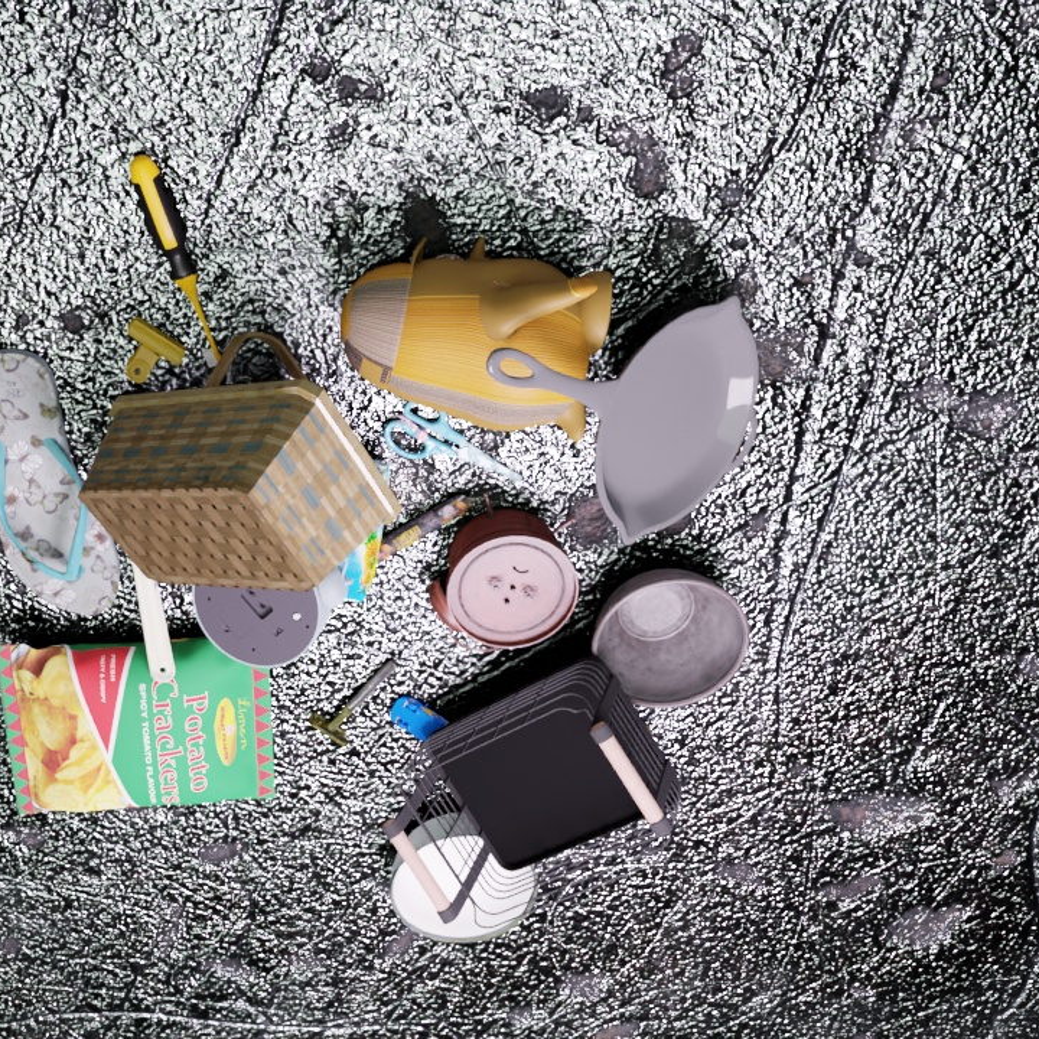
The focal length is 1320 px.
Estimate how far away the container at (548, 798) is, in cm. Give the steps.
Edge pixels: (391, 898), (658, 747)
Real size parallel to the image plane ≈ 27.9 cm
Size in the image = sqrt((658 - 391)^2 + (898 - 747)^2) = 307 px
Distance = focal length * real size / size in the image = 1320 * 27.9 / 307 = 120.0 cm
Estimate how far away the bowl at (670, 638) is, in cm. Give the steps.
Edge pixels: (591, 641), (749, 641)
Real size parallel to the image plane ≈ 14.9 cm
Size in the image = 749 - 591 = 158 px
Distance = focal length * real size / size in the image = 1320 * 14.9 / 158 = 124.5 cm
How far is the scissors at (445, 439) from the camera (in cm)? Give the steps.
Edge pixels: (382, 441), (522, 477)
Real size parallel to the image plane ≈ 12.9 cm
Size in the image = sqrt((522 - 382)^2 + (477 - 441)^2) = 145 px
Distance = focal length * real size / size in the image = 1320 * 12.9 / 145 = 117.4 cm
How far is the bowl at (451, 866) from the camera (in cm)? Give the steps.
Edge pixels: (390, 877), (537, 877)
Real size parallel to the image plane ≈ 15.4 cm
Size in the image = 537 - 390 = 147 px
Distance = focal length * real size / size in the image = 1320 * 15.4 / 147 = 138.3 cm
